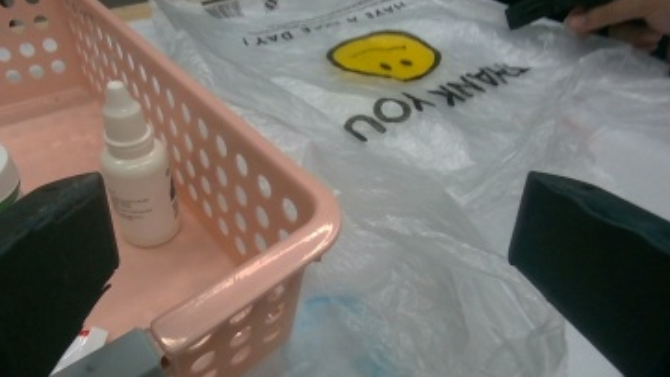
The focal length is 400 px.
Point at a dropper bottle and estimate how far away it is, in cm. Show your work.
Location: (136, 179)
Edge pixels: (101, 171), (167, 154)
Size in pixels = sqrt((167 - 101)^2 + (171 - 154)^2) = 68 px
True size ≈ 3.0 cm
Depth = focal length * true size / size in pixels = 400 * 3.0 / 68 = 17.6 cm
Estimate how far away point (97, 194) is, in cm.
7.9
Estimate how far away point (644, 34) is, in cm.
40.1
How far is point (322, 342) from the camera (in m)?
0.18
